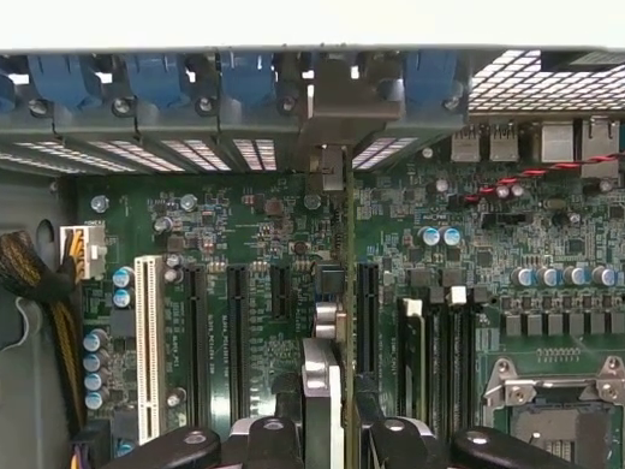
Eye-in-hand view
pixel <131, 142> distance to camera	0.130m
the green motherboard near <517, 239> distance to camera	0.233m
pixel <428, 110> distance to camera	0.118m
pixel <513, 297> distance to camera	0.233m
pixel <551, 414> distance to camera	0.234m
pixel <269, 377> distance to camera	0.227m
